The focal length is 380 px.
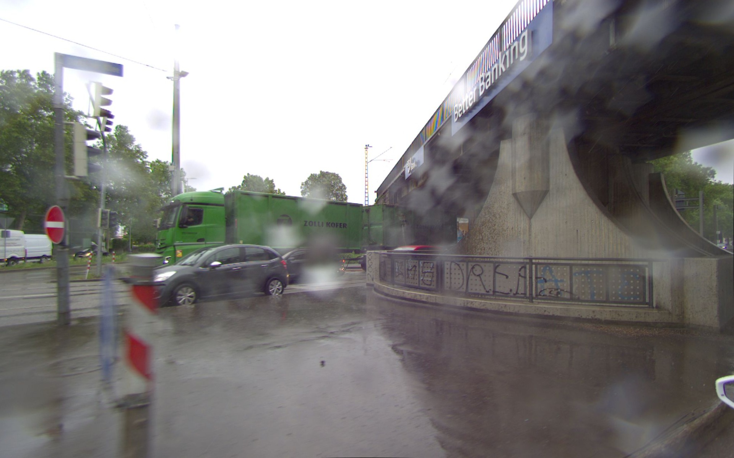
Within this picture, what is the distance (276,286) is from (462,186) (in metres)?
19.2

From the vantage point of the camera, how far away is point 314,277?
16101 millimetres

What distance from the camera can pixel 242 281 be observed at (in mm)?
10007

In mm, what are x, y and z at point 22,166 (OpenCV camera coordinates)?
(-32019, -5797, 34707)

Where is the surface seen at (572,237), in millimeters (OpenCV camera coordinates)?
(5145, 144, 9534)

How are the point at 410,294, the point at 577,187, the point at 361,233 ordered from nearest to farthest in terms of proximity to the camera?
the point at 410,294 < the point at 577,187 < the point at 361,233

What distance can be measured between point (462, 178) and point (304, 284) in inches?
570

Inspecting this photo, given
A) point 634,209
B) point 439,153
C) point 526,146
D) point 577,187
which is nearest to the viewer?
point 577,187

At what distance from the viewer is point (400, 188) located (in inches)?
1274

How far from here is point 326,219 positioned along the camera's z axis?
63.5ft

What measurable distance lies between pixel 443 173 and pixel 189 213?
50.9ft

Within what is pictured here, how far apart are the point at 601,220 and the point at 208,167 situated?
543 inches

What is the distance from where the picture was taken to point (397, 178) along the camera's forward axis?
28.7 m

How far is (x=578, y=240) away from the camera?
30.9 ft

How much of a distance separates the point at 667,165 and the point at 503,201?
5430cm

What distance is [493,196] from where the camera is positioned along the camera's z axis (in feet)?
36.9

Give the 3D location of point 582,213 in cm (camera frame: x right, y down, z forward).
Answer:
(529, -45, 935)

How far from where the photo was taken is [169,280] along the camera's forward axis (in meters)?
8.94

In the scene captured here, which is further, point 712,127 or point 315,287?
point 712,127

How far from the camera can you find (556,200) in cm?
984

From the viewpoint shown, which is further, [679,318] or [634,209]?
[634,209]

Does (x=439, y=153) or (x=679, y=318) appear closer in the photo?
(x=679, y=318)

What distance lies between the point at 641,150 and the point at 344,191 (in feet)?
191
